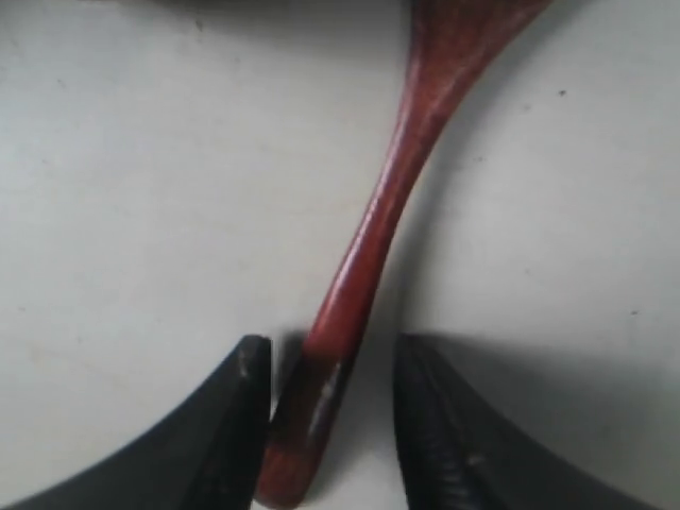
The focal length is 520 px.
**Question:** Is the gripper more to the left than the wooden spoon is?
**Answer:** yes

